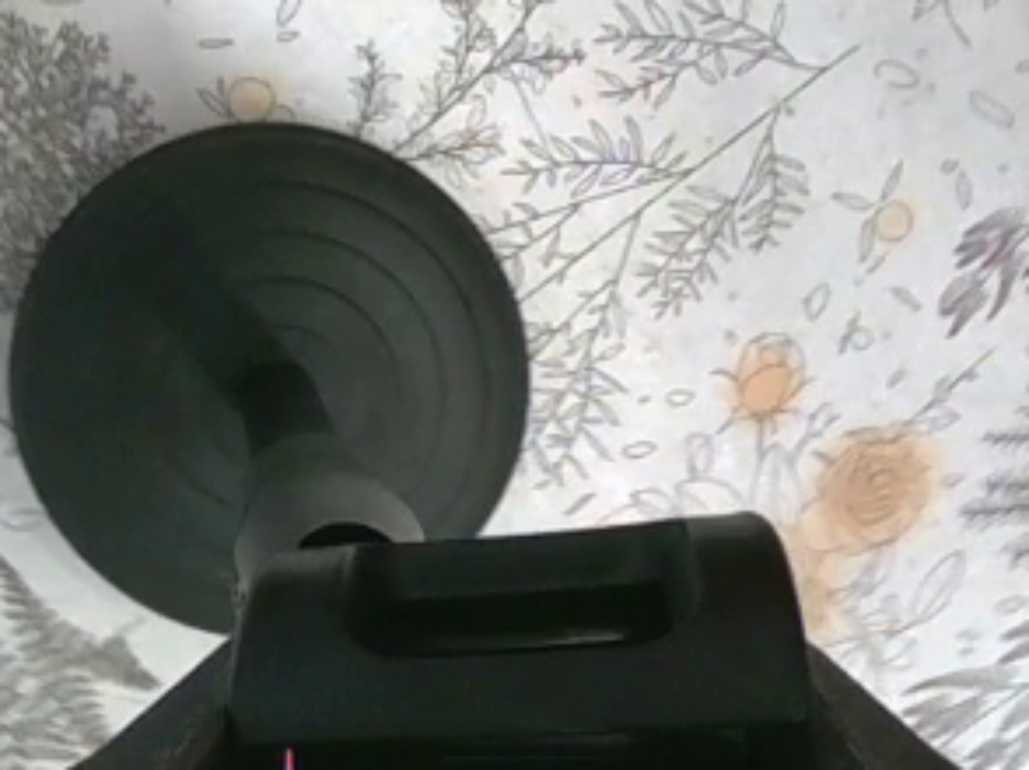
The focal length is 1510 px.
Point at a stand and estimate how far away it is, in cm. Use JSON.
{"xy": [222, 309], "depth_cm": 31.8}
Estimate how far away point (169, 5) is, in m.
0.323
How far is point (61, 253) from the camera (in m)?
0.315
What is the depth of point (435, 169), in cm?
33.8
